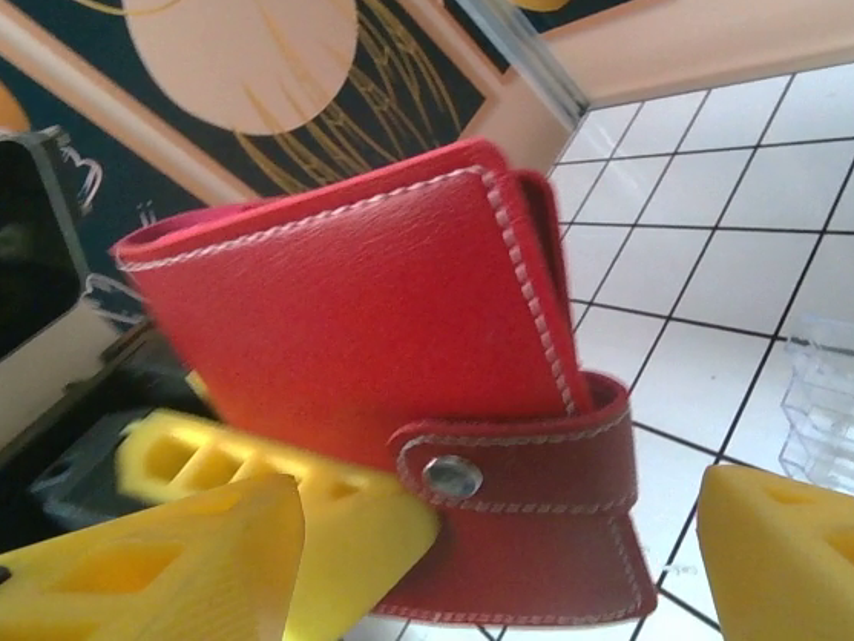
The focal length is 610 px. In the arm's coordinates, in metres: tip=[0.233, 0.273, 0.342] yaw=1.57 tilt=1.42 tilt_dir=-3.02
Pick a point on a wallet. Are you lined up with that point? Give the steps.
Wallet: at (373, 319)
Spot straight below the gripper: (631, 592)
Gap right in the image ~ -0.001 m
Gap up in the image ~ 0.019 m
Image right, in the arm's axes = (cos(yaw), sin(yaw)) = (cos(1.57), sin(1.57)) = (0.001, 1.000)
Image up, in the arm's axes = (-sin(yaw), cos(yaw)) = (-1.000, 0.001)
Move = gap right * image right + gap up * image up = -0.001 * (0.001, 1.000) + 0.019 * (-1.000, 0.001) = (-0.019, -0.001) m
Target = tip + move = (0.233, 0.273) + (-0.019, -0.001) = (0.214, 0.272) m
Length of the move = sqrt((-0.019)**2 + (-0.001)**2) = 0.019 m
Lined up (within 0.02 m)? 0.019 < 0.02, so yes
